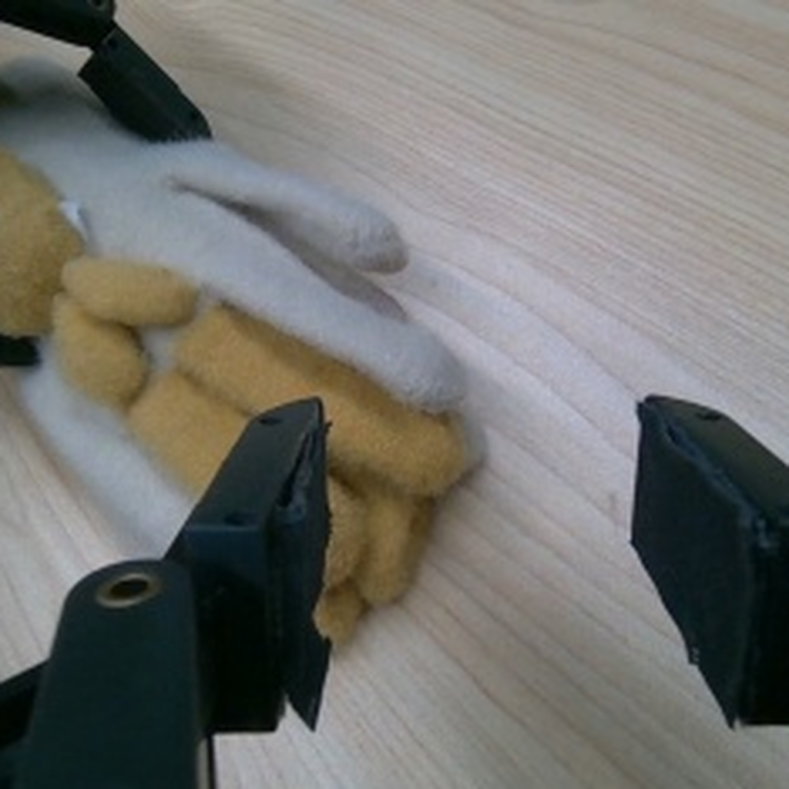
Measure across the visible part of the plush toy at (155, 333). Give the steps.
Physical size ≈ 8.6 cm
Edge pixels: (82, 472), (248, 161)
Size in pixels = sqrt((248 - 82)^2 + (472 - 161)^2) = 353 px
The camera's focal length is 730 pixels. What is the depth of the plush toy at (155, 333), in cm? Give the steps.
Distance = focal length * physical size / size in pixels = 730 * 8.6 / 353 = 17.8 cm
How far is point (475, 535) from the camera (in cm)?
16.1
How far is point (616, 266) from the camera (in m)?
0.19
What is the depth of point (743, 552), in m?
0.07
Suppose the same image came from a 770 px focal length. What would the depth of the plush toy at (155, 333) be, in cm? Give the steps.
Distance = focal length * physical size / size in pixels = 770 * 8.6 / 353 = 18.8 cm
